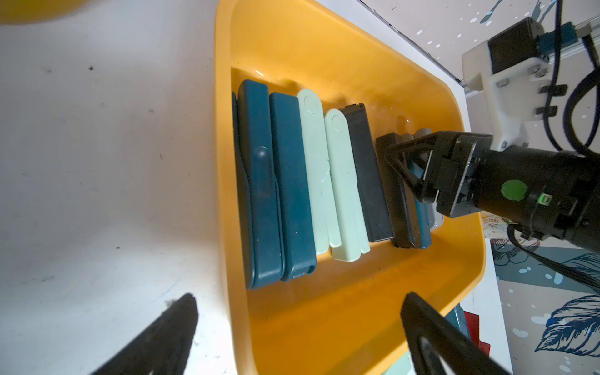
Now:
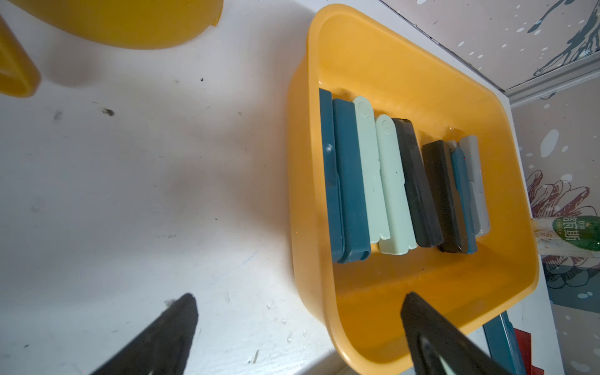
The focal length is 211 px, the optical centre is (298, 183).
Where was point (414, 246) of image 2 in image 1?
[367, 249]
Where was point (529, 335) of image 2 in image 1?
[477, 316]
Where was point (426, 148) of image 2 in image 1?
[378, 142]
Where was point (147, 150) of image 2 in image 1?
[0, 167]
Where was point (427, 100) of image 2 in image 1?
[382, 91]
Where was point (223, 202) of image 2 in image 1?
[128, 226]
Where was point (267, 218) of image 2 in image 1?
[192, 237]
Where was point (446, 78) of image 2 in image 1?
[399, 69]
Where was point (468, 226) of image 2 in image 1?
[423, 220]
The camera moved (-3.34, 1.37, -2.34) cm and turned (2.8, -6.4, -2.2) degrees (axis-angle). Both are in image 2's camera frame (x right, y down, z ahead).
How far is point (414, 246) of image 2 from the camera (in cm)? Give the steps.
Same point in image 1: (367, 249)
Lens distortion: small
Without the rotation = (367, 249) rotated by (-2.8, 6.4, 2.2) degrees = (393, 267)
Shift in x = 393 - 414 = -21 px
Pixels from centre = 393 - 298 = 95 px
Depth = (focal length * move right - pixels from centre * move ahead) / shift = (211 * (-3.34) - 95 * (-2.34)) / (-21) = (-704.74 - (-222.3)) / (-21) = -482.44 / (-21) = 23.0 cm
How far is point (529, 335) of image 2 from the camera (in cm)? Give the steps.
Same point in image 1: (477, 316)
Lens distortion: small, but non-square pixels can throw off triangulation
Depth by eye: about 31.5 cm
